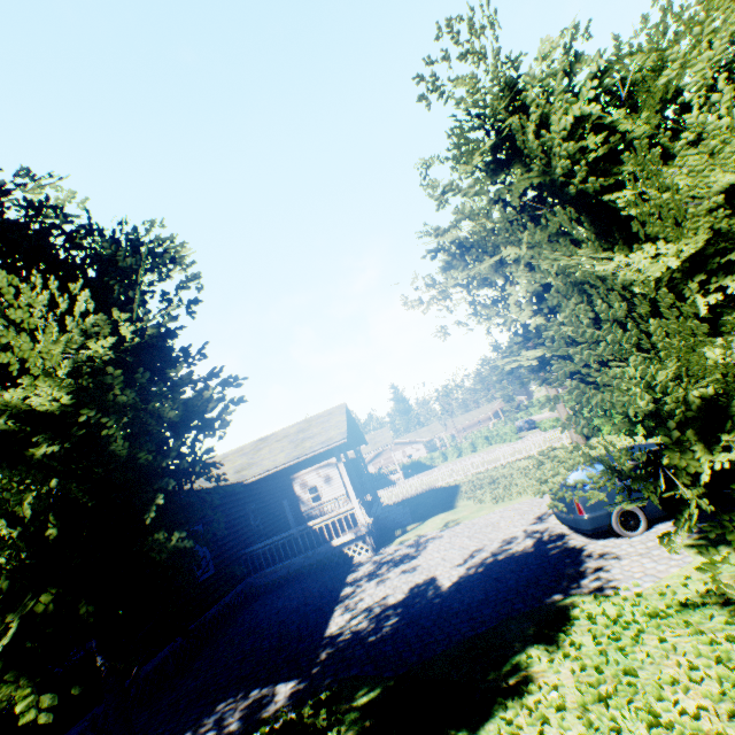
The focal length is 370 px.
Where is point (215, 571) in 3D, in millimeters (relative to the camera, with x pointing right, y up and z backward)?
(-5085, -6812, -12281)

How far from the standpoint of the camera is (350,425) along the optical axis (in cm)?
2230

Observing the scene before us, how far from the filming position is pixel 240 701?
6496 millimetres

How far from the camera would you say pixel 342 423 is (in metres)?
16.3

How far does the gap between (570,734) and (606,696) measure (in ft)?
2.02

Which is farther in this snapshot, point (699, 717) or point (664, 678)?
point (664, 678)

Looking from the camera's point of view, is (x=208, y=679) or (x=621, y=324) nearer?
(x=621, y=324)

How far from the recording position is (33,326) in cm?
295

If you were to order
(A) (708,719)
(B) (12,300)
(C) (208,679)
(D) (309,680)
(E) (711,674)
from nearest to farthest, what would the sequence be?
1. (B) (12,300)
2. (A) (708,719)
3. (E) (711,674)
4. (D) (309,680)
5. (C) (208,679)

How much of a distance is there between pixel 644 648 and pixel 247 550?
42.7ft

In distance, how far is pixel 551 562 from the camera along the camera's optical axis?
805 cm

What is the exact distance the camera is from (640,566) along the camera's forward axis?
263 inches

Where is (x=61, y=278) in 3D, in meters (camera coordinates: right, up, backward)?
(-3.72, 1.08, -4.46)

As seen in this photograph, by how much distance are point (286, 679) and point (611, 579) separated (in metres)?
6.15

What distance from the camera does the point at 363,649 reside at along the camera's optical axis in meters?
6.91

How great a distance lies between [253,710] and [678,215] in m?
8.74

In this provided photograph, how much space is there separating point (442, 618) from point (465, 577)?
1.86 metres

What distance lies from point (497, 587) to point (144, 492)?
287 inches

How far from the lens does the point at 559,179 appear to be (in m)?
3.70

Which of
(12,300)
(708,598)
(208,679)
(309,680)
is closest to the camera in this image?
(12,300)

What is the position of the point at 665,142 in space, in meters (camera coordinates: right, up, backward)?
(2.19, 1.65, -2.70)

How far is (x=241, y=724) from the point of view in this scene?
5.82 m

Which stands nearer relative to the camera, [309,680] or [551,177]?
[551,177]
